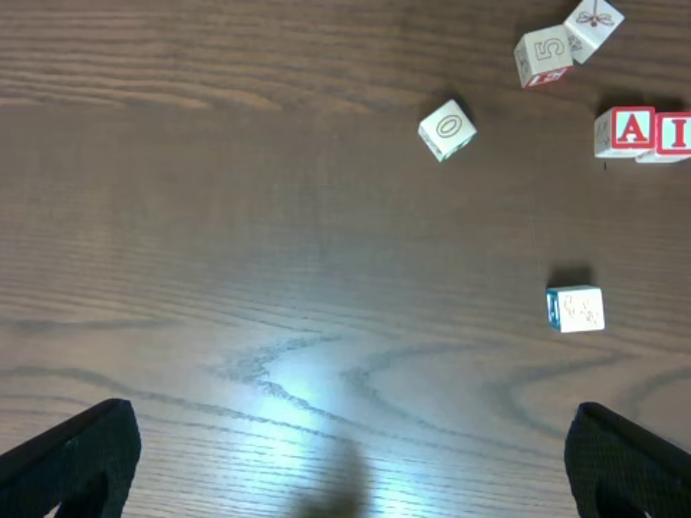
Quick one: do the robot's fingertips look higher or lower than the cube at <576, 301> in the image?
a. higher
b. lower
b
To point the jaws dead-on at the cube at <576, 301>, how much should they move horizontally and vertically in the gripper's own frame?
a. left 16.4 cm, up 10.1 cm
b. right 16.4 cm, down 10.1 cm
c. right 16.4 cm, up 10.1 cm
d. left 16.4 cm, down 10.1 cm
b
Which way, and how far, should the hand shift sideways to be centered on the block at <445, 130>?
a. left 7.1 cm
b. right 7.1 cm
b
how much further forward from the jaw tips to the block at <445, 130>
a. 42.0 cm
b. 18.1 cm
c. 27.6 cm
c
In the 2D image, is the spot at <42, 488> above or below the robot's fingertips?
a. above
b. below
b
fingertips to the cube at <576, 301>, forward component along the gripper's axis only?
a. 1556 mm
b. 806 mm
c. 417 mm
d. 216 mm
d
